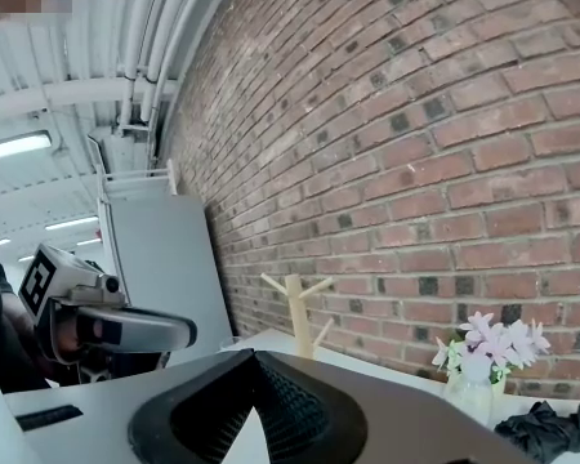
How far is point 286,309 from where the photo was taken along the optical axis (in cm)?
73.7

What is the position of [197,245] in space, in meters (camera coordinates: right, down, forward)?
(-0.499, 0.067, 0.975)

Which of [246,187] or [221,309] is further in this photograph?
[221,309]

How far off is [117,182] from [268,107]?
4.543 feet

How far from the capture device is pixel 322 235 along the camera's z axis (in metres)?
0.58

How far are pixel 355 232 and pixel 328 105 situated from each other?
1.149ft

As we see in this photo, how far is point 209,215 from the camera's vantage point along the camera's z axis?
116.2cm

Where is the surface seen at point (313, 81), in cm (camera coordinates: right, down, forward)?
(8.3, -43.5, 50.7)

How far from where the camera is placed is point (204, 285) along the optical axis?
37.66 inches

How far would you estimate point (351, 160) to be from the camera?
484mm

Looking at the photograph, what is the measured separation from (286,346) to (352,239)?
0.47 m

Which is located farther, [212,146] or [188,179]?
[188,179]

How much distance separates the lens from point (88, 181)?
2174 millimetres

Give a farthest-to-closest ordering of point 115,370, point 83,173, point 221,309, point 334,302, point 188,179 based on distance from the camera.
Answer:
point 83,173
point 188,179
point 221,309
point 334,302
point 115,370

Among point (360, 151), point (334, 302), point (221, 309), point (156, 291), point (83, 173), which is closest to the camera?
point (360, 151)

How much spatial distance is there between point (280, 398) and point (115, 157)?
2.83 meters

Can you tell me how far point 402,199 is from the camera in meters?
0.41

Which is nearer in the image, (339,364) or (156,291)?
(339,364)

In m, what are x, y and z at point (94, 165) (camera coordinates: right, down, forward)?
(-2.909, -1.146, 2.038)

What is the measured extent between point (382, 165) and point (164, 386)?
50.6 cm

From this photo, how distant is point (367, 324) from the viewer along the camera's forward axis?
19.50 inches

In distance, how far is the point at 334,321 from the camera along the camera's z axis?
1.897ft

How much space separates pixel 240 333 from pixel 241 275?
0.43m
